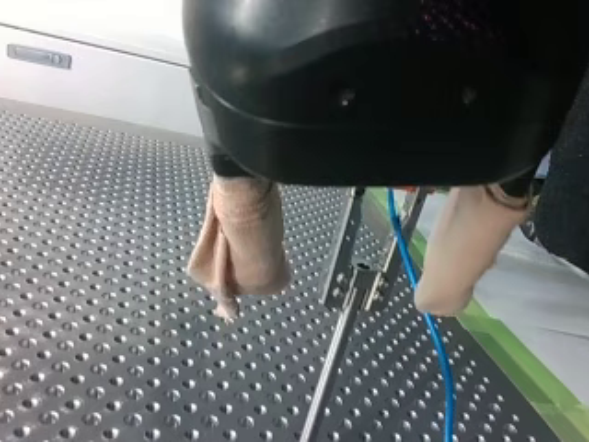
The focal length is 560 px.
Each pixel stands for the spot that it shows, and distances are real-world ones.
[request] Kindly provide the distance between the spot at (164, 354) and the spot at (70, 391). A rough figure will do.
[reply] 6 centimetres
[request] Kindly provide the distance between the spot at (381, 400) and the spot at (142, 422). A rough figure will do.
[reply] 15 centimetres
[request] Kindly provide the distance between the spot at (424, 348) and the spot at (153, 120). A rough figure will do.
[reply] 96 centimetres
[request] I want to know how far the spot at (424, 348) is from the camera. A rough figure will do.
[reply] 44 centimetres
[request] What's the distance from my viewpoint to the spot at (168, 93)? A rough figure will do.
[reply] 123 centimetres
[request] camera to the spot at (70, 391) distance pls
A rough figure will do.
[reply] 31 centimetres
